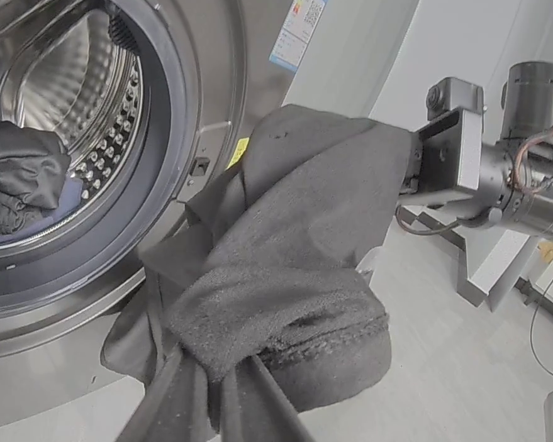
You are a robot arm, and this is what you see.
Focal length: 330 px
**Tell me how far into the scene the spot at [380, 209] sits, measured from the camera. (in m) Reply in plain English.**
The z-distance from the camera to the spot at [380, 209] is 0.187 m.

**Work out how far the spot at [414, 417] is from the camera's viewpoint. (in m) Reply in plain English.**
From the lens, the spot at [414, 417] is about 0.839 m away.

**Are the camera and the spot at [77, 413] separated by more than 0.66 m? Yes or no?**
No

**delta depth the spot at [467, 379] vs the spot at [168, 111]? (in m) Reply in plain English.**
Relative to the camera, the spot at [467, 379] is deeper than the spot at [168, 111] by 0.832 m.

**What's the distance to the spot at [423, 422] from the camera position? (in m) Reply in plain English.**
The spot at [423, 422] lies at roughly 0.835 m from the camera.

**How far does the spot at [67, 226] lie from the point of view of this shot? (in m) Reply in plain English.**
The spot at [67, 226] has a depth from the camera of 0.331 m.

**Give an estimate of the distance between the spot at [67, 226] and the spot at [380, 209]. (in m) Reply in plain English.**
A straight line from the spot at [67, 226] to the spot at [380, 209] would be 0.332 m long.

